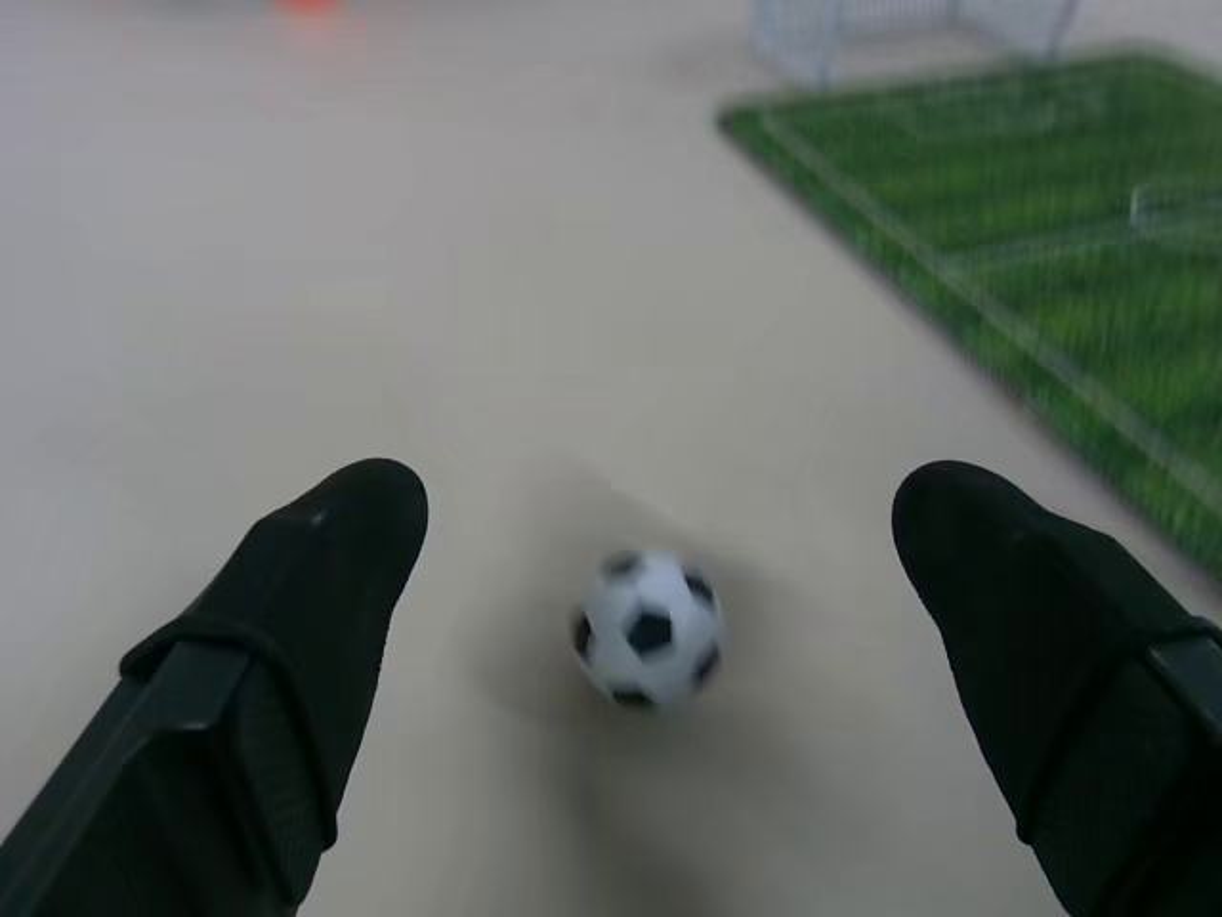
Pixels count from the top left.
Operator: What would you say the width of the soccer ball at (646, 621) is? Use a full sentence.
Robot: The real width of the soccer ball at (646, 621) is roughly 0.023 metres.
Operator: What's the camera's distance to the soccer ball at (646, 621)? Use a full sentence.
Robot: The camera is separated from the soccer ball at (646, 621) by 0.111 metres.
